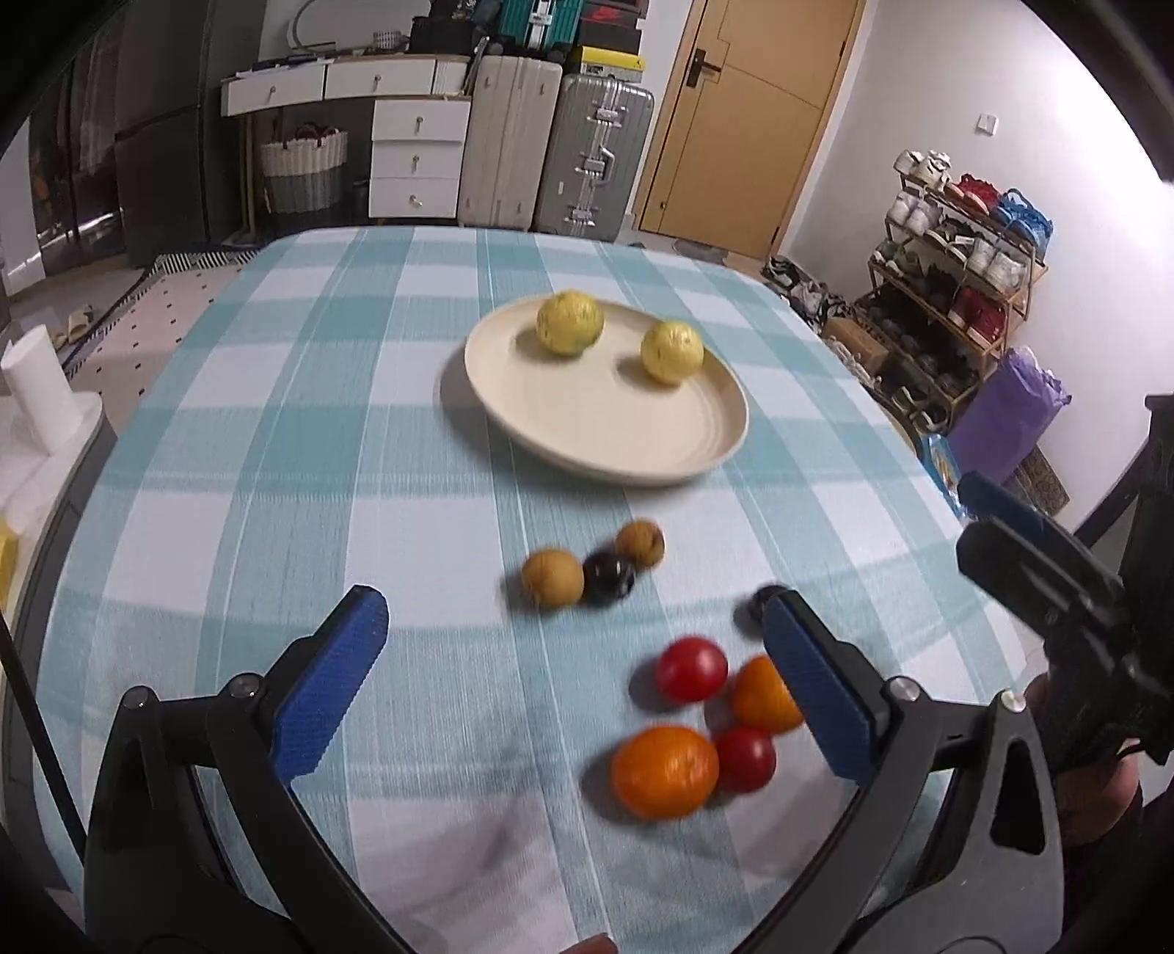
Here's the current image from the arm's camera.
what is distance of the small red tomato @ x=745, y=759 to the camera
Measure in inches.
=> 5.7 in
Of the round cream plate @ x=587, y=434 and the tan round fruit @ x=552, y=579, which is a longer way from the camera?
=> the round cream plate
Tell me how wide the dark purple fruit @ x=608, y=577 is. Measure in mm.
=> 25 mm
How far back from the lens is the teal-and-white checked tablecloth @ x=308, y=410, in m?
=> 0.258 m
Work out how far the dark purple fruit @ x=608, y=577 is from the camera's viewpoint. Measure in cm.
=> 20.4 cm
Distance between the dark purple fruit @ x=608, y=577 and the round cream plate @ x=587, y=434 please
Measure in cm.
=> 11.4 cm
